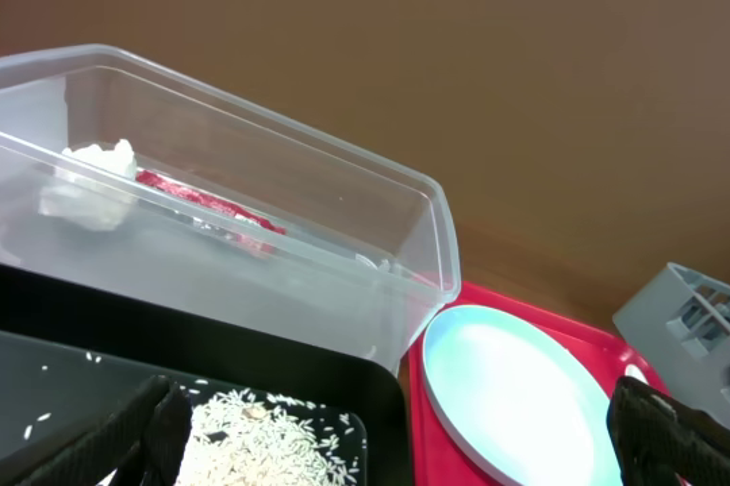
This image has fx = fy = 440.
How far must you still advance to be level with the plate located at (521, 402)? 0.201 meters
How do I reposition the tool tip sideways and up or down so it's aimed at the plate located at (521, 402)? 0.102 meters to the right, 0.210 meters down
